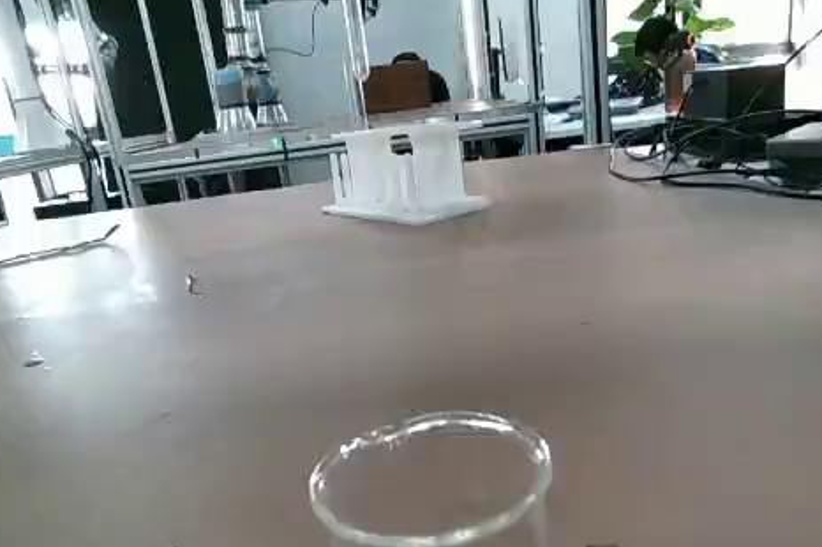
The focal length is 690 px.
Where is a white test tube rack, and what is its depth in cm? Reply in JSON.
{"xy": [415, 187], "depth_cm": 72.3}
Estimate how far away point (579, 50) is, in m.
1.21
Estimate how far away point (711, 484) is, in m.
0.22
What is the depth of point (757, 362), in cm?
31.1
